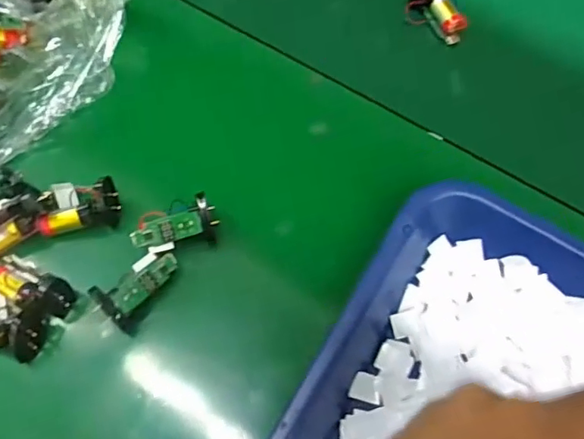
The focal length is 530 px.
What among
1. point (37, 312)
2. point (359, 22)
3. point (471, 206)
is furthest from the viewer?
point (359, 22)

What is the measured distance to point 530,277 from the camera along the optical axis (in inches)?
13.62

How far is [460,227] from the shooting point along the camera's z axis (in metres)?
0.35

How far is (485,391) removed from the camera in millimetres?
199

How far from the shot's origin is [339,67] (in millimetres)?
682

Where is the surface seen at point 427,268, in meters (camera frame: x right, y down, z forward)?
(0.087, 0.031, 0.353)

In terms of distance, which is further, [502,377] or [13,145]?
[13,145]

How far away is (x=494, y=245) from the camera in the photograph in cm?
35.0

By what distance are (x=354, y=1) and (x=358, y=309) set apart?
472mm

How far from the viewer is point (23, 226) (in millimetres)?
332

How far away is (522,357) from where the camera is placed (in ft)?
1.09

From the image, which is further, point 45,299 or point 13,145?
point 13,145

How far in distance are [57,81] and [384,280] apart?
264 mm

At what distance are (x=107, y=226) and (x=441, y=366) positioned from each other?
23.2 cm

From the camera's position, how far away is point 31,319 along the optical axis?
0.31m

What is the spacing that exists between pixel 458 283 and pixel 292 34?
48.3 cm

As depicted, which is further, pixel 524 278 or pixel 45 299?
pixel 524 278

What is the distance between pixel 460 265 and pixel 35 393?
0.903ft

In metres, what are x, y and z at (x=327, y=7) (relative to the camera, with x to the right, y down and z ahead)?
(0.047, -0.281, 0.681)

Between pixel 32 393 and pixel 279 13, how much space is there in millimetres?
579

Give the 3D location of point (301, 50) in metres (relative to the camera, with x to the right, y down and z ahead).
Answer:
(0.013, -0.232, 0.710)

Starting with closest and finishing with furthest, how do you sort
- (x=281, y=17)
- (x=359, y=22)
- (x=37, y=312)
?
(x=37, y=312) → (x=359, y=22) → (x=281, y=17)

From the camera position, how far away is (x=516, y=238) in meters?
0.34
